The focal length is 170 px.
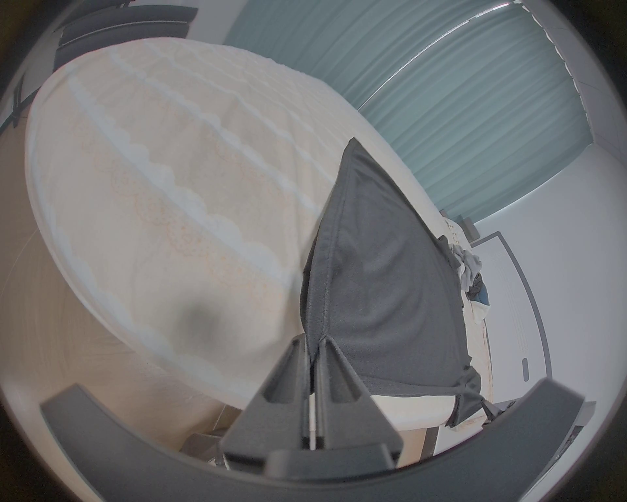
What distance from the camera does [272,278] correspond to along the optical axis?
0.352 ft

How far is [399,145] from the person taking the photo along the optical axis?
4.175ft

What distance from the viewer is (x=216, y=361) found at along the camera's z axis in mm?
68

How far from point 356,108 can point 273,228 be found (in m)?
1.655

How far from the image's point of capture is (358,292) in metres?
0.137

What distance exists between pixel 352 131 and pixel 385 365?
55.0 cm

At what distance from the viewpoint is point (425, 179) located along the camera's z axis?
139.3 centimetres

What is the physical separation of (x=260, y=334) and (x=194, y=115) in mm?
192

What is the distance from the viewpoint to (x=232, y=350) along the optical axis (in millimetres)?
74

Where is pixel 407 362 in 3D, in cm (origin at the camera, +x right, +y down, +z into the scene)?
(10.3, 12.0, 14.9)

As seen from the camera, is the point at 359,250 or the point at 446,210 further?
the point at 446,210

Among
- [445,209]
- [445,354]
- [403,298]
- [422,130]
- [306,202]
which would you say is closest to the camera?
[306,202]

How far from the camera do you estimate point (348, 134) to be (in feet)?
1.263

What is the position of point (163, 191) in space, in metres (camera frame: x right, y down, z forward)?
(-0.090, -0.037, 0.078)

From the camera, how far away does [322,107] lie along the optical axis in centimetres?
38.4

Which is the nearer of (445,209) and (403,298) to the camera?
(403,298)

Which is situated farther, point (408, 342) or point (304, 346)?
point (408, 342)

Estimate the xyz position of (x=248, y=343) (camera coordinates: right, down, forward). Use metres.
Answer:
(-0.035, 0.050, 0.082)

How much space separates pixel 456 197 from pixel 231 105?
2078 mm

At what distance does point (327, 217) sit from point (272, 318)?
10.1cm

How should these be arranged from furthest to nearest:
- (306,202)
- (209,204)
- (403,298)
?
(403,298), (306,202), (209,204)

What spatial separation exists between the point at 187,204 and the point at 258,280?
0.065 metres

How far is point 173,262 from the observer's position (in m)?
0.072
